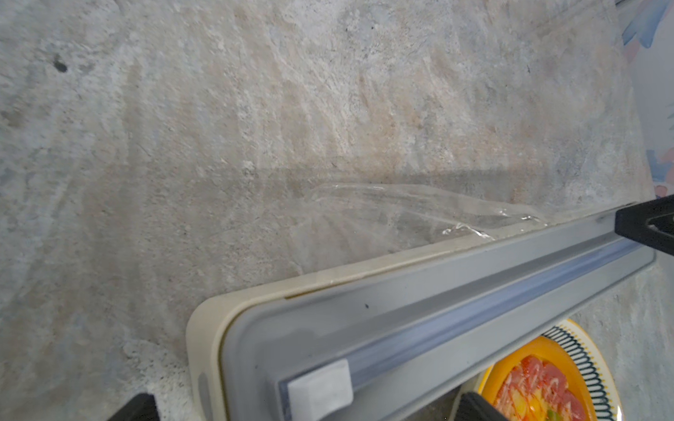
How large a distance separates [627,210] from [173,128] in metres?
0.272

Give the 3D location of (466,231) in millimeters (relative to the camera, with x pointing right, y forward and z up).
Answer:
(95, 249, -15)

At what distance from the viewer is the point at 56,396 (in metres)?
0.103

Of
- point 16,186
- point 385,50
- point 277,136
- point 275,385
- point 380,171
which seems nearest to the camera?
point 275,385

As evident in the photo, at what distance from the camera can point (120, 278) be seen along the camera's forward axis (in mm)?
120

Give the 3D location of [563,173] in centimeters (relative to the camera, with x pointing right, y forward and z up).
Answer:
(23.3, 35.7, 3.5)

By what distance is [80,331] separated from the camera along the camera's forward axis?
11.0 centimetres

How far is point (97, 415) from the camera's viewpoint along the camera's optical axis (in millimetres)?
109

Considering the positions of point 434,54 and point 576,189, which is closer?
point 434,54

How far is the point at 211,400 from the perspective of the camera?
8.5 centimetres

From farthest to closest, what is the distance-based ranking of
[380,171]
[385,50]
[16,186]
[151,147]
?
1. [385,50]
2. [380,171]
3. [151,147]
4. [16,186]

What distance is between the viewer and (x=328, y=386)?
88 mm

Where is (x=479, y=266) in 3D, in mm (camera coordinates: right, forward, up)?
(63, 148, -24)

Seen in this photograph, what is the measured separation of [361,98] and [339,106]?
2.0 cm

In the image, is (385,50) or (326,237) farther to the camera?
(385,50)

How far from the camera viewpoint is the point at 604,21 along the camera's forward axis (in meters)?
0.506

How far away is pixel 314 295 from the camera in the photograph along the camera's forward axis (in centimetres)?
10.0

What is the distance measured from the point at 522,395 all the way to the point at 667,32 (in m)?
0.628

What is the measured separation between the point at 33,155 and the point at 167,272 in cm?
6.3

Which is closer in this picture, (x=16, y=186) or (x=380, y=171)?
(x=16, y=186)

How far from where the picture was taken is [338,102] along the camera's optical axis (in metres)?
0.200

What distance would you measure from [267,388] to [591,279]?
21.4cm

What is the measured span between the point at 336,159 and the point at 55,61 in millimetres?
135
